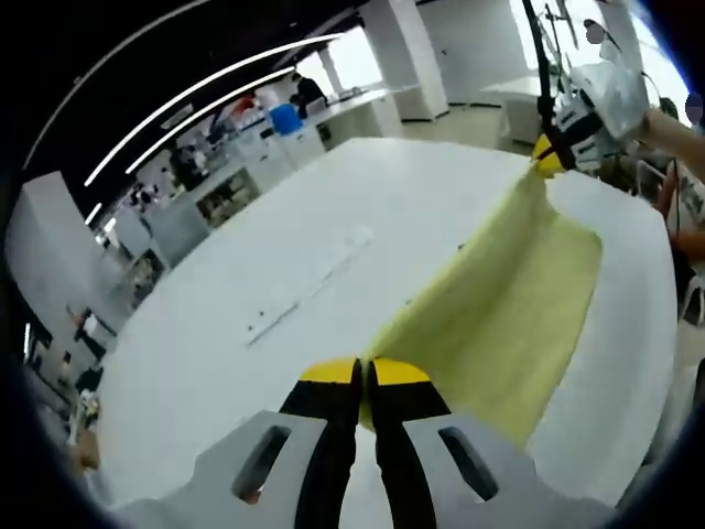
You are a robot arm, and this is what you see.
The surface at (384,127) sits 2.658m from the camera.
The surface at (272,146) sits 1.896m from the camera.
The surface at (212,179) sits 2.122m from the camera.
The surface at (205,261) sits 0.604m from the camera.
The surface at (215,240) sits 0.684m from the camera.
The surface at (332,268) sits 0.392m from the camera.
